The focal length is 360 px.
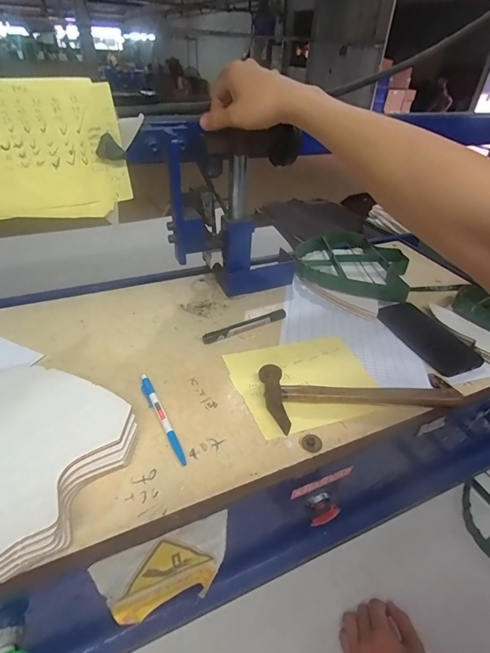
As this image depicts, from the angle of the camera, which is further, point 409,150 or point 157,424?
point 157,424

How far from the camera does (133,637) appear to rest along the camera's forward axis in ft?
1.349

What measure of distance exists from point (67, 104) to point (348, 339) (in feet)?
1.625

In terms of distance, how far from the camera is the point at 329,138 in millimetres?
369

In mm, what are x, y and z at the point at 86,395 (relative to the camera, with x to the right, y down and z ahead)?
(-171, 75, 386)

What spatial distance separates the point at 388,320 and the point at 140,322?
0.403m

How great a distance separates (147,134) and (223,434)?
16.22 inches

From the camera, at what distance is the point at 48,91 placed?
42.7 centimetres

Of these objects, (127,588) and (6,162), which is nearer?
(127,588)

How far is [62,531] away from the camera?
0.304 m

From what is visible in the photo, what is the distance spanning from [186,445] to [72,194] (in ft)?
1.236

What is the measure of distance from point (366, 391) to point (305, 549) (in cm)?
24.2

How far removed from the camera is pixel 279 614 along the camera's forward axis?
0.547m

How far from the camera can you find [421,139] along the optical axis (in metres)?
0.319

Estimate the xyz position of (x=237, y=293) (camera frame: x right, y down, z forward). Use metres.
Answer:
(-0.013, -0.060, 0.648)

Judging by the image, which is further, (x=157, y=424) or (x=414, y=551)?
(x=414, y=551)

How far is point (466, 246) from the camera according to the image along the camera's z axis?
297 mm

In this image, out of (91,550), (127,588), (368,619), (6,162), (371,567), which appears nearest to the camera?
(91,550)

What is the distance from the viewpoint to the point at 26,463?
0.318 m

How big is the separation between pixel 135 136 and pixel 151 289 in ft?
0.783

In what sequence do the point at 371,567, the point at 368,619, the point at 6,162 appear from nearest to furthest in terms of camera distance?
the point at 6,162
the point at 368,619
the point at 371,567

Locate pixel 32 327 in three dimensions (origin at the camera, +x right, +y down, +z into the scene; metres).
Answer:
(-0.320, 0.002, 0.539)

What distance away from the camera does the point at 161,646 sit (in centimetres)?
48.9
